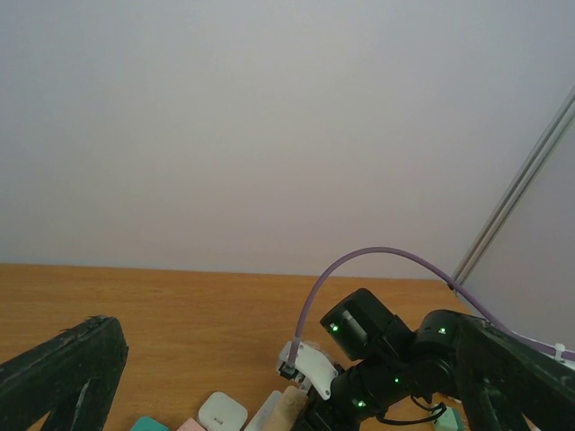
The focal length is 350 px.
1. distance from camera to the point at column 445, row 259? (in cm)
99.4
2. Quick one: depth of the point at column 242, row 167? (in cm)
68.7
3. Find the distance between the point at column 401, row 346 and the camera. (in cm)
37.2
4. How far does the point at column 167, row 320 sit from the point at column 401, row 346? (in cm)
44.9
